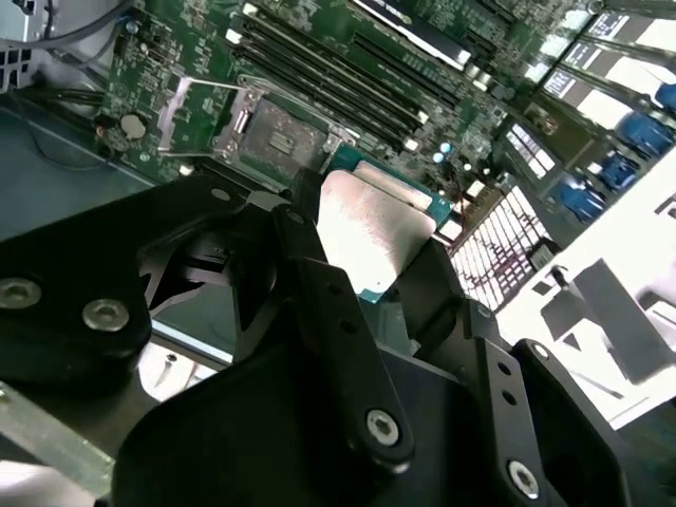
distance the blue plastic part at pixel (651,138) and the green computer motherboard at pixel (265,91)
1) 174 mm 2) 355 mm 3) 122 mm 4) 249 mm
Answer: 4
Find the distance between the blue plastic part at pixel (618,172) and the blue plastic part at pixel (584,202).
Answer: 22 mm
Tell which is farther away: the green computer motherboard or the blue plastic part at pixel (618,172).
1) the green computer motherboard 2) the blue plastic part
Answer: 1
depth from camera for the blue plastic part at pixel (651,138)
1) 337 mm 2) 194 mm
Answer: 2
